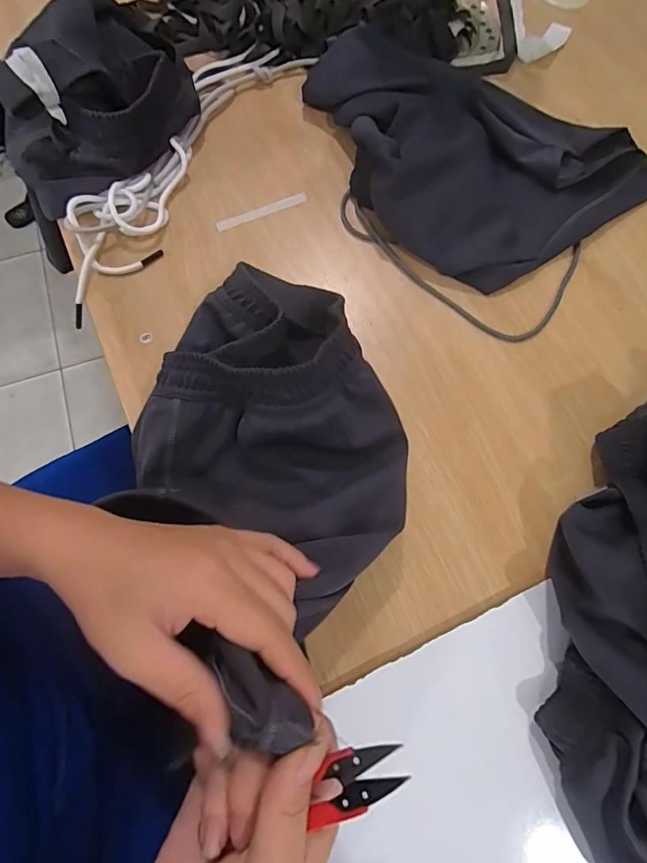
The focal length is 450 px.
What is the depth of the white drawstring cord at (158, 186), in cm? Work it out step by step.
Edge pixels: (316, 58), (75, 308)
Real size: about 36.4 cm
Size in pixels = sqrt((316 - 75)^2 + (308 - 58)^2) = 347 px
Distance from the camera = focal length * real size / size in pixels = 450 * 36.4 / 347 = 47.2 cm
